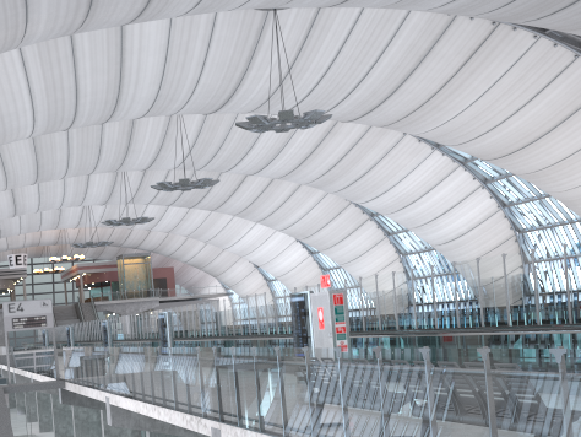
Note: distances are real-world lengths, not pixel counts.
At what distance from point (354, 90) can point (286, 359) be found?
41688 millimetres

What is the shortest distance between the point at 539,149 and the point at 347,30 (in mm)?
13852

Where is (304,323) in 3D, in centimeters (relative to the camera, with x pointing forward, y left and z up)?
(2205, -28, -213)

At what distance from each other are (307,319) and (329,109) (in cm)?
3444

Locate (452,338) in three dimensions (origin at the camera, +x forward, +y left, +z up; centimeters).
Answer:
(1858, -275, -204)

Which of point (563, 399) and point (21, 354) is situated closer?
point (563, 399)

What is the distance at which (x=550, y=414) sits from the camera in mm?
7069

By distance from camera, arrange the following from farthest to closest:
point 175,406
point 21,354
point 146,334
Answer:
point 146,334, point 21,354, point 175,406

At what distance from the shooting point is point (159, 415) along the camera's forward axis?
62.7 feet

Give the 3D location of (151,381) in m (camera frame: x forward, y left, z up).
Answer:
(19.61, 2.54, -2.97)

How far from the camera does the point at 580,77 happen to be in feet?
173

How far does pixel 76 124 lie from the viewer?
5197 centimetres

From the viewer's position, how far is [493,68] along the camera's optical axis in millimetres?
52091

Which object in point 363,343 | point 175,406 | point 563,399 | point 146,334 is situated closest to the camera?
point 563,399

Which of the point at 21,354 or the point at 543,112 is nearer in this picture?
the point at 21,354

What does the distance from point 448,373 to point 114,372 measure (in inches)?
632

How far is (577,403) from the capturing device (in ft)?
22.2

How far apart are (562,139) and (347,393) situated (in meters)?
47.6

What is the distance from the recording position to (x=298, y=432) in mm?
11862

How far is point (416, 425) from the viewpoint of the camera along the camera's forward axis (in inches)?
354

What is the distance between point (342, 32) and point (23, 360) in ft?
65.7

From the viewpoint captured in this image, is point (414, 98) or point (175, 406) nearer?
point (175, 406)

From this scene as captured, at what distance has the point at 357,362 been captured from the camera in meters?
10.1
